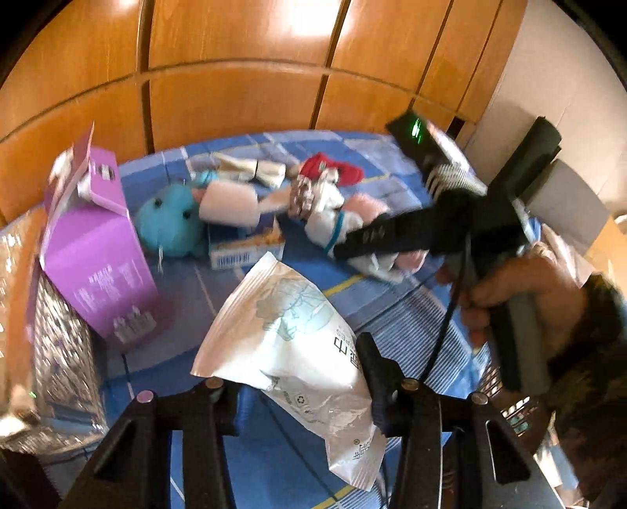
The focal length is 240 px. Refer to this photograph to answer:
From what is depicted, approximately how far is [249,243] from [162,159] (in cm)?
27.6

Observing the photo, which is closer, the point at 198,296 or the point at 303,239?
the point at 198,296

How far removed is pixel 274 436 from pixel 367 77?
0.751 m

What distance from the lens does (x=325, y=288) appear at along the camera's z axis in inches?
9.70

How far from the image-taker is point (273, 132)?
18.35 inches

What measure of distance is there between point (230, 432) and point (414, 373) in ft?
0.647

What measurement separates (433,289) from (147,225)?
1.097 ft

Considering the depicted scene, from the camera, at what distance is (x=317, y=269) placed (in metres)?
0.261

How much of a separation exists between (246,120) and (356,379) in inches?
20.94

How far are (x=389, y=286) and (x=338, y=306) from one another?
72mm

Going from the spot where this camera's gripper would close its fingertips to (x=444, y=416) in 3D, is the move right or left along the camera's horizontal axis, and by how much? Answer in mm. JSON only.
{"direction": "right", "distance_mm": 45}

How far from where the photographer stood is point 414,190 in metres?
0.446

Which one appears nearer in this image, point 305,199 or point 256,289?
point 256,289

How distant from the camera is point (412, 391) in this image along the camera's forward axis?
2.82 inches

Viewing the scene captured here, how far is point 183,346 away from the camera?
0.577 ft

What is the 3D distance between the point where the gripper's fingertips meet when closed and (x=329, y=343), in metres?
0.036

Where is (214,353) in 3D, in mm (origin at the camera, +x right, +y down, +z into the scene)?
(-38, 32, 86)

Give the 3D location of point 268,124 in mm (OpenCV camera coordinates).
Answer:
(-99, -341, 472)

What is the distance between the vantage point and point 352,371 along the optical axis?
92 mm

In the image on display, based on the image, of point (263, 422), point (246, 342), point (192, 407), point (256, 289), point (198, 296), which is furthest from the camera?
point (198, 296)

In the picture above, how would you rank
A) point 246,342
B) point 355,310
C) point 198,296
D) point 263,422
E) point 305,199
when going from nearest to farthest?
point 246,342, point 263,422, point 198,296, point 355,310, point 305,199

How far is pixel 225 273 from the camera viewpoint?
23.1 centimetres

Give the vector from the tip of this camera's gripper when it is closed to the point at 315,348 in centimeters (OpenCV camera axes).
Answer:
(0.2, -0.5, -4.0)

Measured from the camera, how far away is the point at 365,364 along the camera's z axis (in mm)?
96

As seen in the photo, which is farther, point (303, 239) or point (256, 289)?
point (303, 239)

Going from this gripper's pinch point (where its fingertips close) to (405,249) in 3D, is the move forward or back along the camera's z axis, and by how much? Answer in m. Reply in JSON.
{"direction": "forward", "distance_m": 0.025}

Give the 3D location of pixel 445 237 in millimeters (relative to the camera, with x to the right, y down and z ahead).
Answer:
(81, -21, 129)
